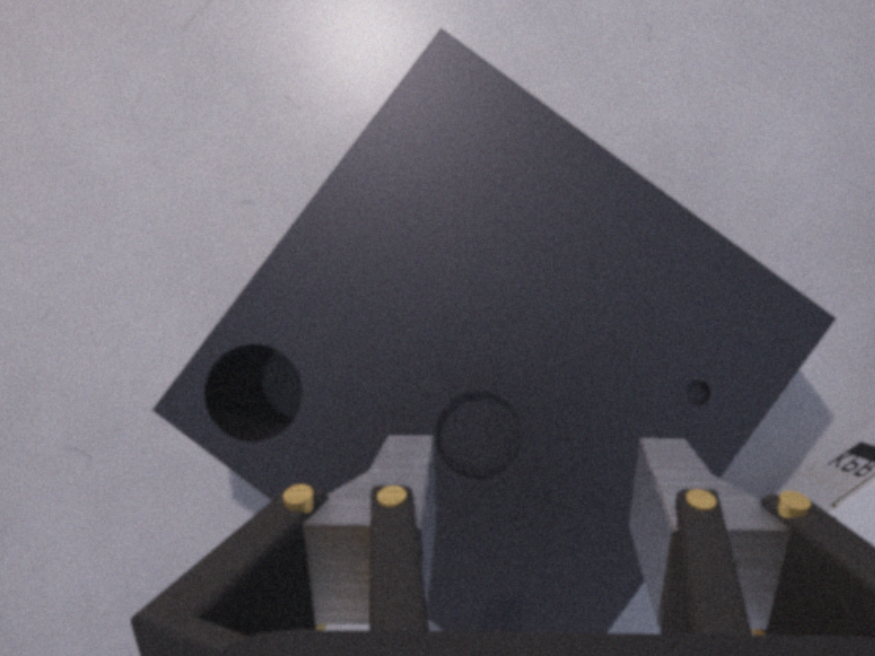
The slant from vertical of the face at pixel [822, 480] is 0°.
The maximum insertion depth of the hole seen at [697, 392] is 0.004 m.
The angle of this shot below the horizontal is 86°.
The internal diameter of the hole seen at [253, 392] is 0.028 m.
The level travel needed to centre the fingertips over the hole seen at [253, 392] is 0.078 m.
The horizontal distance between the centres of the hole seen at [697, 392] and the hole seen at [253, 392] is 0.128 m.
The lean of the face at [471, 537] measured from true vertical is 90°.
